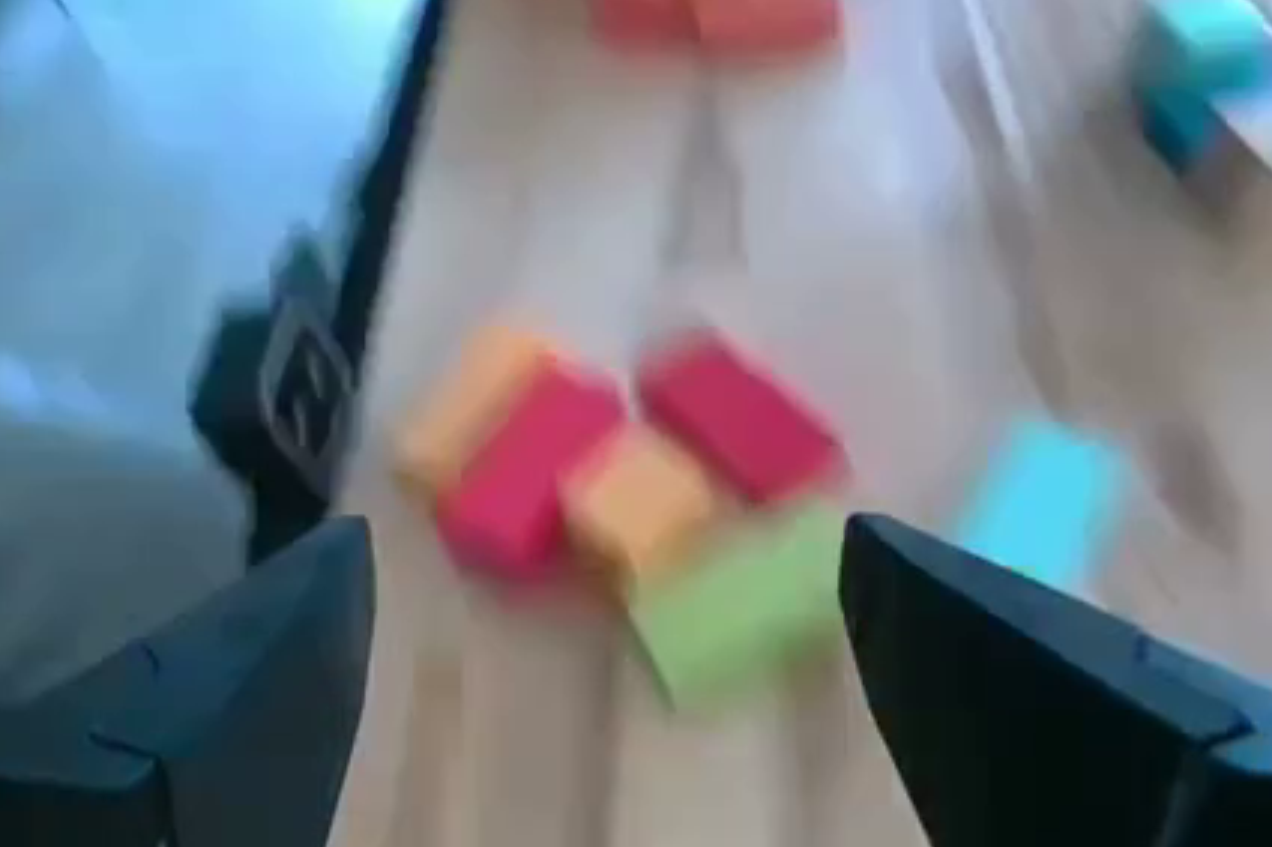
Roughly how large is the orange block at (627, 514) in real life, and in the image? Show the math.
Actual size ≈ 3.6 cm
Edges: (593, 549), (686, 456)
Apparent size = √((686 − 593)² + (549 − 456)²) = 132 px
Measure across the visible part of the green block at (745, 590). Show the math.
Actual size ≈ 3.1 cm
Edges: (720, 549), (785, 656)
Apparent size = √((785 − 720)² + (656 − 549)²) = 125 px
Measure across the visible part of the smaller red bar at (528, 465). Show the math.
Actual size ≈ 6.3 cm
Edges: (486, 574), (567, 368)
Apparent size = √((567 − 486)² + (574 − 368)²) = 221 px
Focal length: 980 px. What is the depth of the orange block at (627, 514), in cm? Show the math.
Depth = focal length × actual size / apparent size = 980 × 3.6 / 132 = 26.7 cm
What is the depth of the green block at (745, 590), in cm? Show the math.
Depth = focal length × actual size / apparent size = 980 × 3.1 / 125 = 24.3 cm
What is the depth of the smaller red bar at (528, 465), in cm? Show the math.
Depth = focal length × actual size / apparent size = 980 × 6.3 / 221 = 27.9 cm
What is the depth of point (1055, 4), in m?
0.394
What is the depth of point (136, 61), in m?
2.076
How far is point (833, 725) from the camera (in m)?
0.244
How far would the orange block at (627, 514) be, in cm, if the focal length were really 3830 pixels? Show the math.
Depth = focal length × actual size / apparent size = 3830 × 3.6 / 132 = 104.5 cm
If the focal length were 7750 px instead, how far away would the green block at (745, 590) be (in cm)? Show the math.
Depth = focal length × actual size / apparent size = 7750 × 3.1 / 125 = 192.2 cm
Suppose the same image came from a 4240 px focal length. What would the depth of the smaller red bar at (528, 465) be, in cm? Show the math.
Depth = focal length × actual size / apparent size = 4240 × 6.3 / 221 = 120.9 cm
